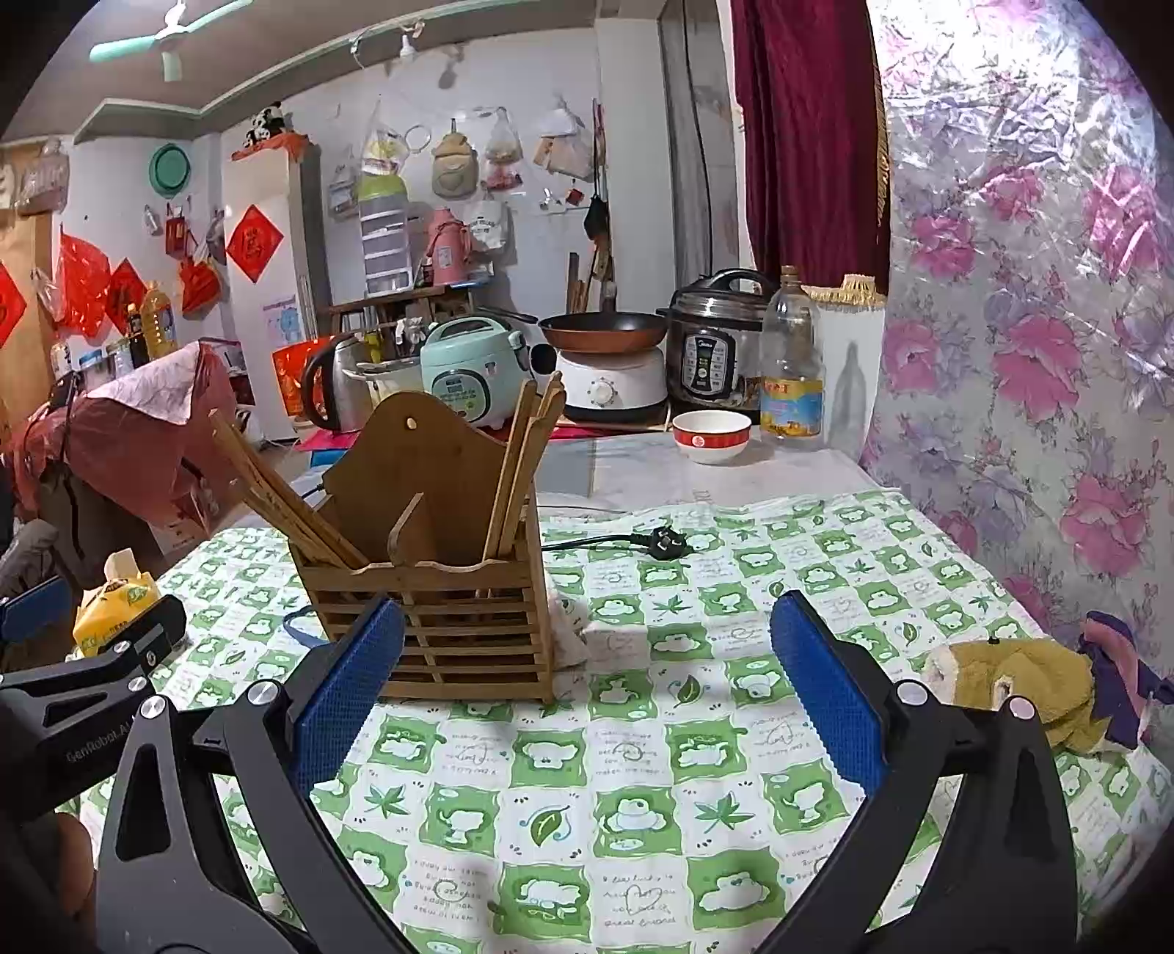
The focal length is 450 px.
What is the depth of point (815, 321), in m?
0.659
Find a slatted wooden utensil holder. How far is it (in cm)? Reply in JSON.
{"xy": [478, 621], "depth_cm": 24.4}
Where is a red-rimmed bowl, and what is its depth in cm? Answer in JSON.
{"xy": [706, 435], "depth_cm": 62.1}
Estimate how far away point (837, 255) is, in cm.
63.9
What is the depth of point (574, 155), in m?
1.905
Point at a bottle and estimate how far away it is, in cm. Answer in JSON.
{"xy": [789, 349], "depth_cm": 65.6}
